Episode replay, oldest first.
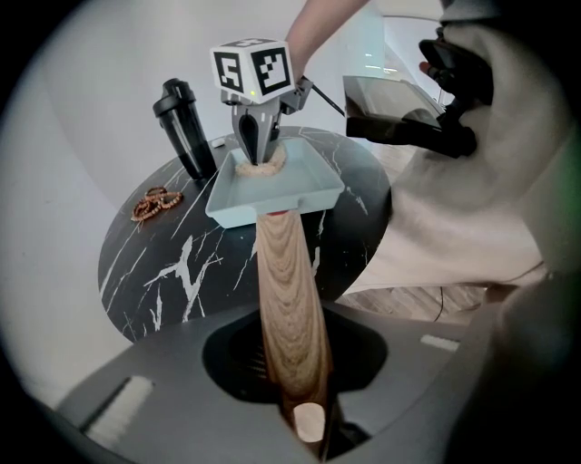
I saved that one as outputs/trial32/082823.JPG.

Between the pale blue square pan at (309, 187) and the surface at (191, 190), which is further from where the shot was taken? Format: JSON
{"answer": "surface at (191, 190)"}
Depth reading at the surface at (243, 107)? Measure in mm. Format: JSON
{"answer_mm": 165}
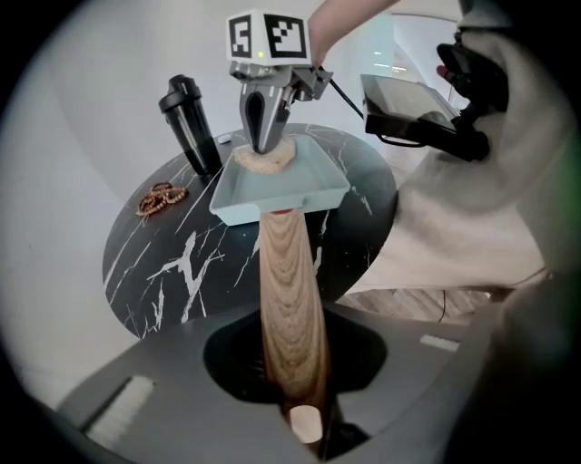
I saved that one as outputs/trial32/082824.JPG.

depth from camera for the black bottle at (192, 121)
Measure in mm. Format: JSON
{"answer_mm": 189}
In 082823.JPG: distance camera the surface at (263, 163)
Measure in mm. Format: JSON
{"answer_mm": 235}
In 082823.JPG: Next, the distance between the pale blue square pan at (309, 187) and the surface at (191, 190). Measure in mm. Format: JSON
{"answer_mm": 242}
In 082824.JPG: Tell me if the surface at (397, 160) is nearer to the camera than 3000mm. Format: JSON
{"answer": true}
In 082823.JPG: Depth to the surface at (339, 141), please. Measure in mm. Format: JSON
{"answer_mm": 329}
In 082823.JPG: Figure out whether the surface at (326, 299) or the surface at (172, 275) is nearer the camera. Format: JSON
{"answer": "surface at (326, 299)"}
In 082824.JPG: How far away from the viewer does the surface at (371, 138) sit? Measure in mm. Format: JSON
{"answer_mm": 1292}
